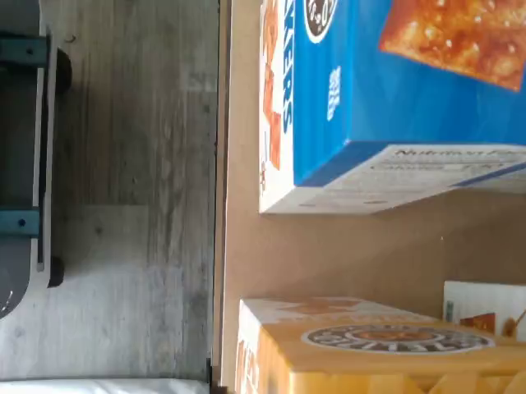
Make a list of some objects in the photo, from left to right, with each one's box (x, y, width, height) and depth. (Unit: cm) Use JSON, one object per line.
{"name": "gray wheeled cart", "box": [0, 0, 72, 318], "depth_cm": 69.7}
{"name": "yellow cracker box", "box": [235, 297, 291, 97], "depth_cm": 13.5}
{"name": "blue cracker box", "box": [259, 0, 267, 213], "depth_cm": 11.7}
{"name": "white box", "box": [443, 281, 83, 60], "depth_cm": 26.1}

